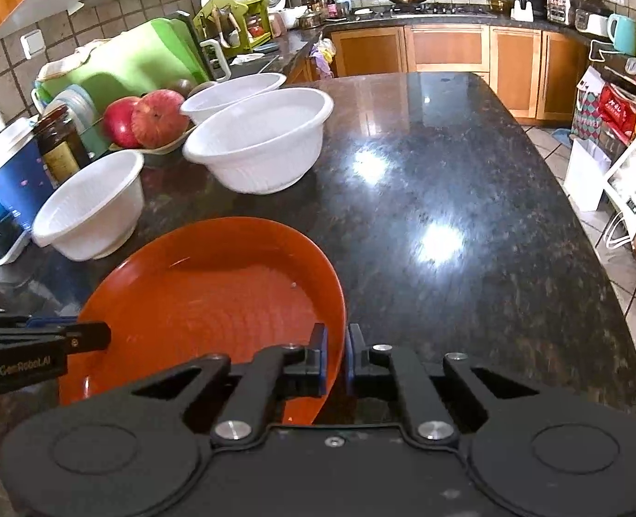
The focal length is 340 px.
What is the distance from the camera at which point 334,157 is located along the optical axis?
31.5 centimetres

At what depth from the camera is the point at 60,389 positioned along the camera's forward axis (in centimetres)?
14.4

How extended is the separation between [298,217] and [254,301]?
9.3 centimetres

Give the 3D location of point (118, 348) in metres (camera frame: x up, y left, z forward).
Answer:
(-0.056, 0.124, 0.184)

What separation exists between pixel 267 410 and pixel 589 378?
16.5 cm

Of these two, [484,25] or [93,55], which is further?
[484,25]

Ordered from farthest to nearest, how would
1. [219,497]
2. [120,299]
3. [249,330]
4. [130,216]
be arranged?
1. [130,216]
2. [120,299]
3. [249,330]
4. [219,497]

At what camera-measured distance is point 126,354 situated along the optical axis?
0.180 m

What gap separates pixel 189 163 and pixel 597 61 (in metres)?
2.153

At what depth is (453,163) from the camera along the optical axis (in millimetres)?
275

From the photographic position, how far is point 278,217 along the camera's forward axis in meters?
0.267

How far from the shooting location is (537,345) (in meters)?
0.151

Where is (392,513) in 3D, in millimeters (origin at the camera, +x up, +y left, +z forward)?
(-36, -10, 38)

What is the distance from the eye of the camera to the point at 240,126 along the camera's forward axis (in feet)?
1.032

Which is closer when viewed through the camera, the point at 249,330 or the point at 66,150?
the point at 249,330

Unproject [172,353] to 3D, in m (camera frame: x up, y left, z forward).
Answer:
(-0.053, 0.082, 0.177)

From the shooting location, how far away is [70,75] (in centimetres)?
49.2

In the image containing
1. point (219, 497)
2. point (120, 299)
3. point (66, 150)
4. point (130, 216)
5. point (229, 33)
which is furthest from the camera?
point (229, 33)

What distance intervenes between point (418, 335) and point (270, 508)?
0.147 meters

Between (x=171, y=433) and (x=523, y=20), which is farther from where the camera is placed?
(x=523, y=20)

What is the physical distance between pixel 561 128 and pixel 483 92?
2.547m

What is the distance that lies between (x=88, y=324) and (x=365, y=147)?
0.276 metres

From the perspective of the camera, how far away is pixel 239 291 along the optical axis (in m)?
0.199
